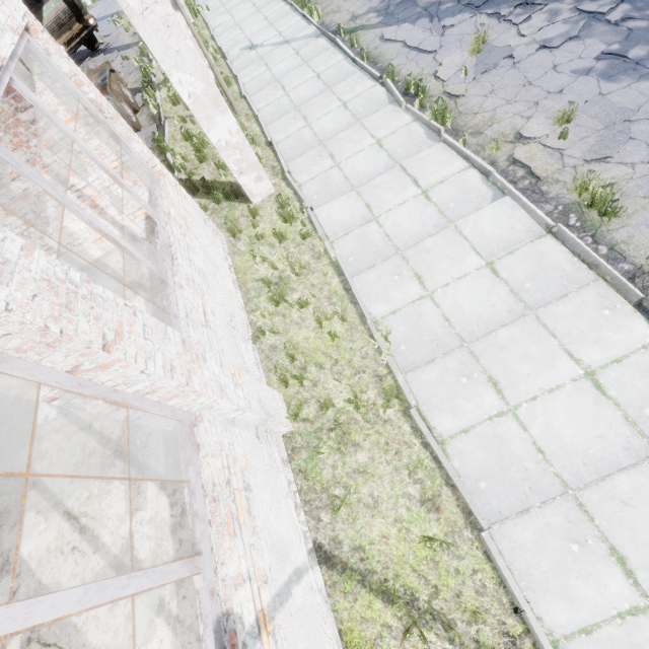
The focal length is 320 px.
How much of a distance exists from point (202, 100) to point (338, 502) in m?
6.82

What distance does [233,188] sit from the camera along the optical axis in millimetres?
7734

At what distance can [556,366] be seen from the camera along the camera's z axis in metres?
4.13

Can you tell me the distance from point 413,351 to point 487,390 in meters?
1.10

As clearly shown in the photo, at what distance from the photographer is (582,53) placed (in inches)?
251

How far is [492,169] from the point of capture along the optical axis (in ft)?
18.5

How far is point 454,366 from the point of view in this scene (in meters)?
4.53

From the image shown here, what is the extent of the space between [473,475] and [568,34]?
348 inches

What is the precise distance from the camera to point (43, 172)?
5066 millimetres

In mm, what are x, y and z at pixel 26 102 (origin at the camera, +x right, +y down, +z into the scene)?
(-4023, -2995, 4387)

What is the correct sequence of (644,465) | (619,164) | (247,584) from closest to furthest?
(247,584), (644,465), (619,164)

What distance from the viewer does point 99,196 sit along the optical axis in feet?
18.4

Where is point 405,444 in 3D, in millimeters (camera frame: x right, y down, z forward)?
(1068, 1591, 4297)

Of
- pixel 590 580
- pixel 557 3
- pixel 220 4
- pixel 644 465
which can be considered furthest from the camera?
pixel 220 4

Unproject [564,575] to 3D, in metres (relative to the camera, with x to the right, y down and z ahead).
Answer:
(2.43, 2.55, 3.29)

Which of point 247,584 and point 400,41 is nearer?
point 247,584

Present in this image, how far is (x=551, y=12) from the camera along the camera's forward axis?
23.5 feet

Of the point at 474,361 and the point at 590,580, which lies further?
the point at 474,361

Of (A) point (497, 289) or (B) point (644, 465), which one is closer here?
(B) point (644, 465)

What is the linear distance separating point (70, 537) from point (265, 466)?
2.49m

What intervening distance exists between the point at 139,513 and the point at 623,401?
5.76m

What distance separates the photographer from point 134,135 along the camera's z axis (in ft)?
17.1

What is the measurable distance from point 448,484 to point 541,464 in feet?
3.47
